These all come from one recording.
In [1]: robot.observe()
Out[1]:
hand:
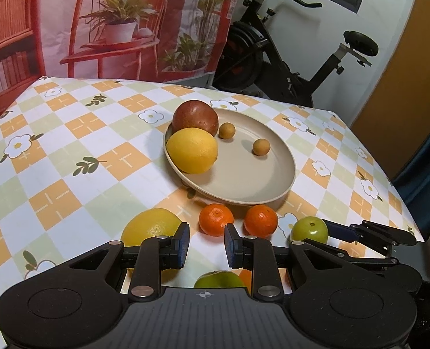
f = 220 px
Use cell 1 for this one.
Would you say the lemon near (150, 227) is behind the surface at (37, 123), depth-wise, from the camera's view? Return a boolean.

False

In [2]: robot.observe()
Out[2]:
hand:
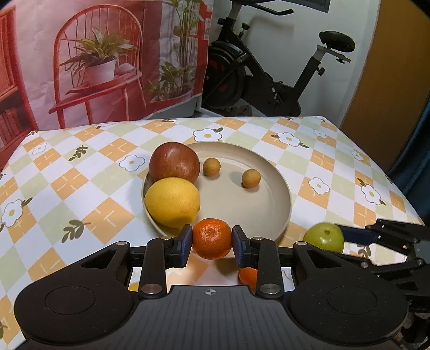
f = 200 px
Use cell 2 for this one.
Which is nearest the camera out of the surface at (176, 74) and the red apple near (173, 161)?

The red apple near (173, 161) is the nearer one.

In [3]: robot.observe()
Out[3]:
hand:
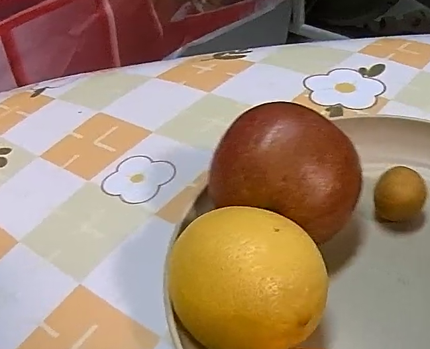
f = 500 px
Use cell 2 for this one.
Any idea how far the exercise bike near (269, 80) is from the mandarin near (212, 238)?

Somewhere around 101 cm.

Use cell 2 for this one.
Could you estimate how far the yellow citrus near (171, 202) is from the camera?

About 20 cm from the camera.

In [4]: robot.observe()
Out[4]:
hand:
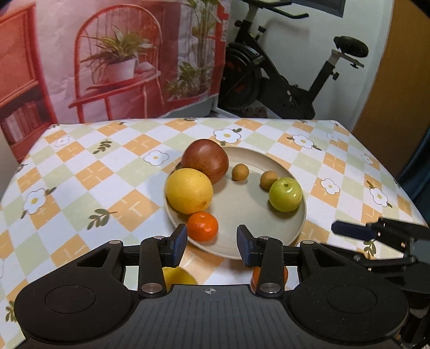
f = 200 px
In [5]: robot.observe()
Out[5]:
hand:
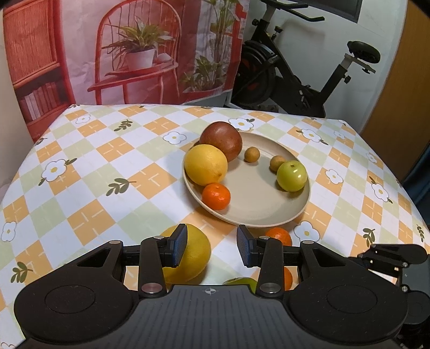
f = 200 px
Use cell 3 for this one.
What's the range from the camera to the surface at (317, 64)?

It's 36 cm away.

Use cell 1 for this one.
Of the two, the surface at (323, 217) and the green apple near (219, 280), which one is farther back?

The surface at (323, 217) is deeper.

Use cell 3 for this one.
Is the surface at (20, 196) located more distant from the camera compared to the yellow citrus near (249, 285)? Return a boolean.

True

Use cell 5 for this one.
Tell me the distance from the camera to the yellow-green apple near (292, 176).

Approximately 27 cm.

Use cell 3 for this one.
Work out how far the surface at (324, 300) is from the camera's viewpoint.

Close to 17 cm.

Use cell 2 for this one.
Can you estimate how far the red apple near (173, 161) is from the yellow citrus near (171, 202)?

About 6 cm.

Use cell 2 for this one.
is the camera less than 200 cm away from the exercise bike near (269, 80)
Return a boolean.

True

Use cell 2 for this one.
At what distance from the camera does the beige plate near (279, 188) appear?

It's about 28 cm away.

